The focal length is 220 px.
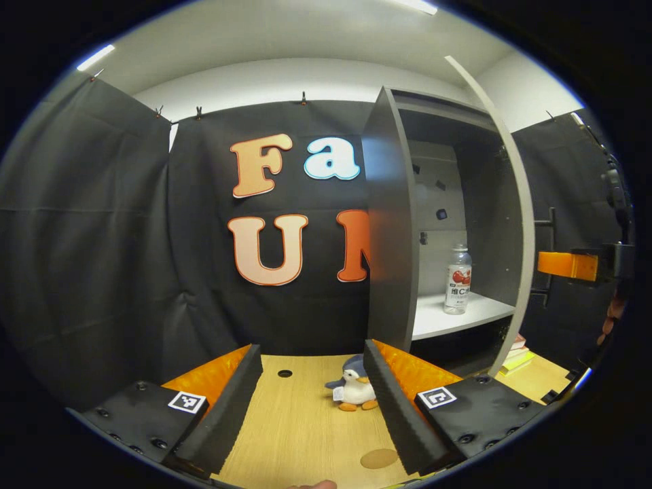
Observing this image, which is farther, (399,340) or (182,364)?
(182,364)

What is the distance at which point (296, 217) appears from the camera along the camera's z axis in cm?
82.1

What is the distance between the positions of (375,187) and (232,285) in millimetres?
693

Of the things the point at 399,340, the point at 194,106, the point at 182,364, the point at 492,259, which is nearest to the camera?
the point at 399,340

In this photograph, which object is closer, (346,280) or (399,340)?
(399,340)

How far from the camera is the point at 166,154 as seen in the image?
726 mm

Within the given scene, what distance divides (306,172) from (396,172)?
0.51 meters

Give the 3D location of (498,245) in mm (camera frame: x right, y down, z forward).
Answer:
(521, 0, 509)

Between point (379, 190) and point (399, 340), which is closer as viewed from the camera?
point (399, 340)

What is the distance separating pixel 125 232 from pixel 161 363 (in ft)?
1.86

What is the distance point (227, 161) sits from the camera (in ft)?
2.66

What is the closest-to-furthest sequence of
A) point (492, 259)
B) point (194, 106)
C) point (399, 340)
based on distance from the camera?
point (399, 340), point (492, 259), point (194, 106)

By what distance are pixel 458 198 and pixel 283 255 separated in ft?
2.30

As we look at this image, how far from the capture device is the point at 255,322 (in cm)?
84.1

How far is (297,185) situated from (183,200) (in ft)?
1.63

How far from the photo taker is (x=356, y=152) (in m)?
0.87

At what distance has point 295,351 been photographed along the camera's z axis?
0.84 meters

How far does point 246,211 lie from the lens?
824 millimetres

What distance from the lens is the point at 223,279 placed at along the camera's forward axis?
837 millimetres

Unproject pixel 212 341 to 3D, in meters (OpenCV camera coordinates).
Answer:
(-0.497, 0.490, 0.787)

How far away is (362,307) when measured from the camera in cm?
83.8

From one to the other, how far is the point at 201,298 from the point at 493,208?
3.743 feet

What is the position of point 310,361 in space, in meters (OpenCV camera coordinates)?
(-0.057, 0.553, 0.794)
